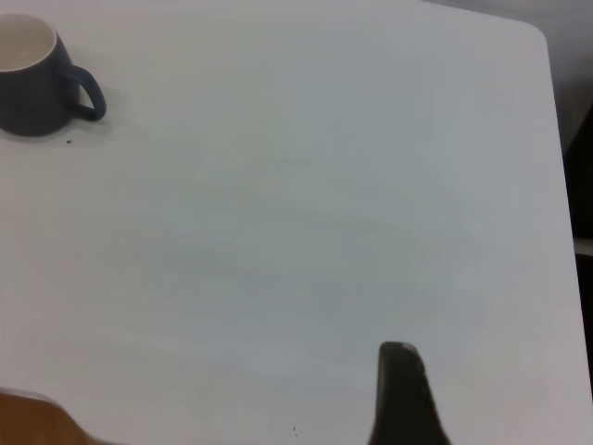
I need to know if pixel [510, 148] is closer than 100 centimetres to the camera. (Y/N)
Y
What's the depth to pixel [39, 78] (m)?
0.508 metres
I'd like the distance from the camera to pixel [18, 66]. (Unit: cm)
53.9 centimetres
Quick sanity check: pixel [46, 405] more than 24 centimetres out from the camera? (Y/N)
Y
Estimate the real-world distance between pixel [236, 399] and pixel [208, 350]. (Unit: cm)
4.7 centimetres
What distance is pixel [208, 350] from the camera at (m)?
0.475 metres
